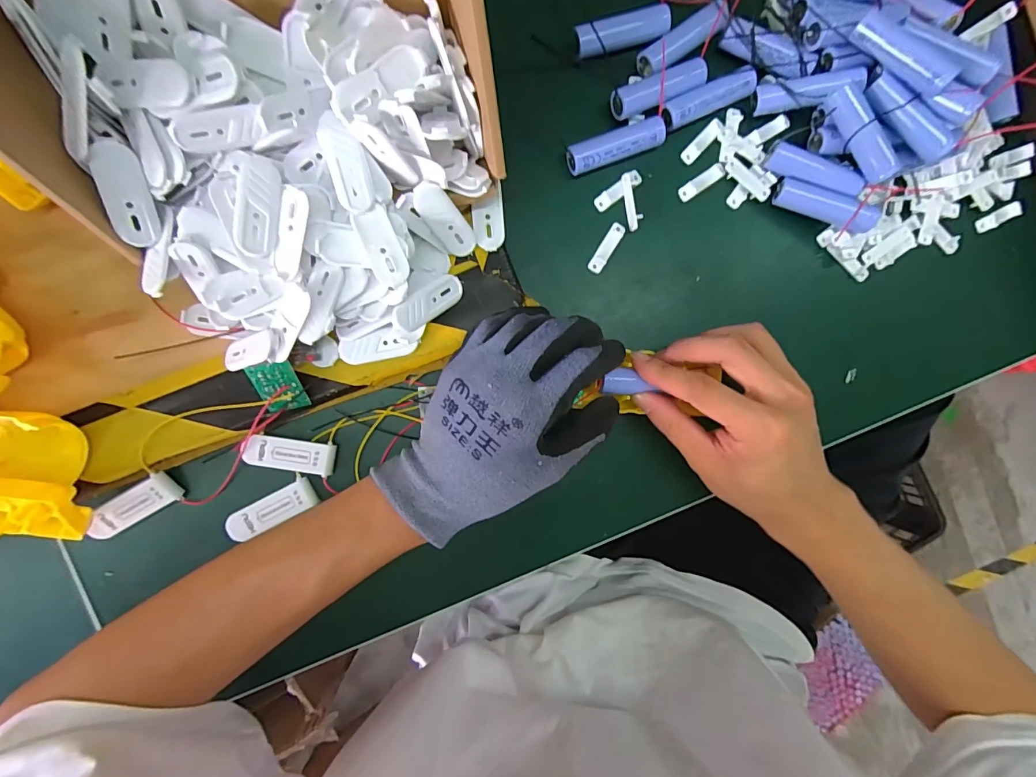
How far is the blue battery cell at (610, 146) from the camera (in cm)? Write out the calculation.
Opposite edges: (567, 163), (666, 127)
True span ≈ 7.0 cm
Span in the image = √((666 − 567)² + (163 − 127)²) = 105 px
Focal length ≈ 440 px
Distance from the camera = focal length × true span ÷ span in the image = 440 × 7.0 ÷ 105 = 29.3 cm
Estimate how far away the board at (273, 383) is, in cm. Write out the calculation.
Opposite edges: (244, 368), (310, 404)
True span ≈ 4.6 cm
Span in the image = √((310 − 244)² + (404 − 368)²) = 75 px
Distance from the camera = focal length × true span ÷ span in the image = 440 × 4.6 ÷ 75 = 27.0 cm
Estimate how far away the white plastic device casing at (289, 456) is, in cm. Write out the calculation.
Opposite edges: (243, 448), (334, 463)
True span ≈ 6.0 cm
Span in the image = √((334 − 243)² + (463 − 448)²) = 92 px
Distance from the camera = focal length × true span ÷ span in the image = 440 × 6.0 ÷ 92 = 28.7 cm
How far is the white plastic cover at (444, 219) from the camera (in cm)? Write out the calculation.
Opposite edges: (418, 184), (472, 253)
True span ≈ 5.2 cm
Span in the image = √((472 − 418)² + (253 − 184)²) = 88 px
Distance from the camera = focal length × true span ÷ span in the image = 440 × 5.2 ÷ 88 = 26.0 cm
